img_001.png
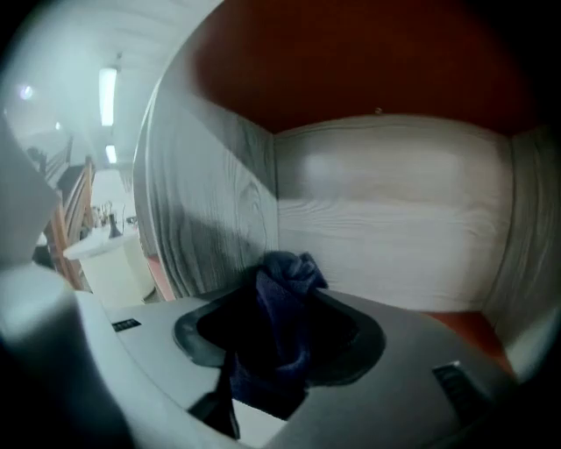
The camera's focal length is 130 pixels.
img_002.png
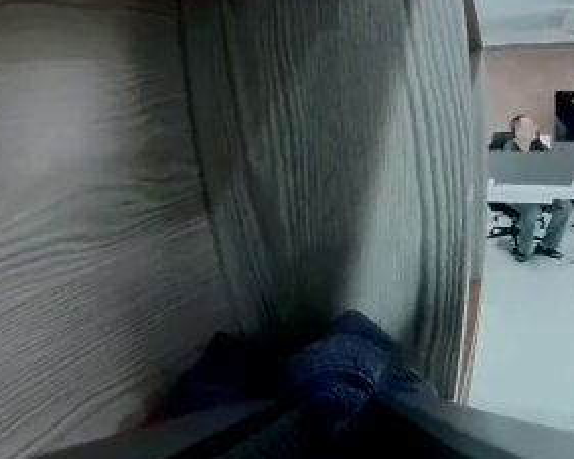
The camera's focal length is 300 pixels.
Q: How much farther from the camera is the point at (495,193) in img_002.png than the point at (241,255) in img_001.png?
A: 212 cm
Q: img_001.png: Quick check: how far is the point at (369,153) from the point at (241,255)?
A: 16 cm
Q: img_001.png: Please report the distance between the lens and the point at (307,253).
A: 16 cm
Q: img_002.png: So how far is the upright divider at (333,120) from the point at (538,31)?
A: 499 cm
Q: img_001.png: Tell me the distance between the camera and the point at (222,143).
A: 9 cm
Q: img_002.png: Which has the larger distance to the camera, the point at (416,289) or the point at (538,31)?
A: the point at (538,31)
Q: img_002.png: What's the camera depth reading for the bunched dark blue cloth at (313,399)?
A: 9 cm
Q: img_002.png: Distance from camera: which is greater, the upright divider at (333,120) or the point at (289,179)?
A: the point at (289,179)
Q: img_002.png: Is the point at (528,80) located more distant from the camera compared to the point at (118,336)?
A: yep
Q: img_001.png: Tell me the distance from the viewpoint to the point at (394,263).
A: 11 cm
